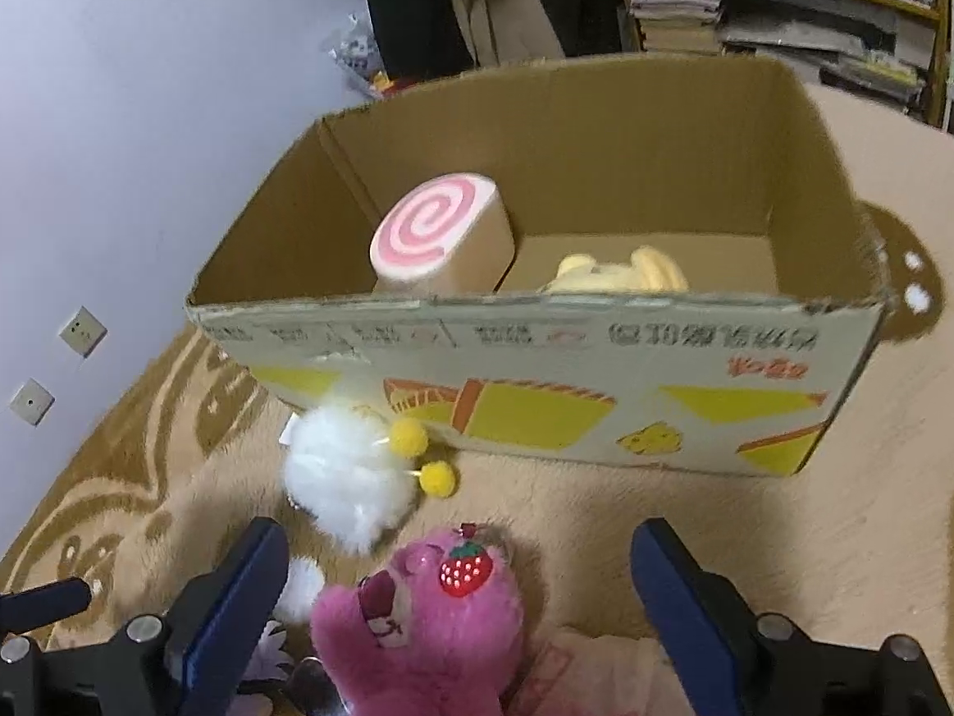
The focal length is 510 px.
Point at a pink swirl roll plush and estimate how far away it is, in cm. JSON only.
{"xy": [441, 238], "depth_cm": 23.2}
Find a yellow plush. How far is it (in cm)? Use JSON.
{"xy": [626, 275], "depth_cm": 20.5}
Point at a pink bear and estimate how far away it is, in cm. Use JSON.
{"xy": [421, 690], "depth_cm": 13.2}
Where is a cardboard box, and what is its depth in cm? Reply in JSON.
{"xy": [544, 361], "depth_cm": 14.7}
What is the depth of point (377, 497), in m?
0.205
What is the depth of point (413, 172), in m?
0.268
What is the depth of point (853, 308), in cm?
9.1
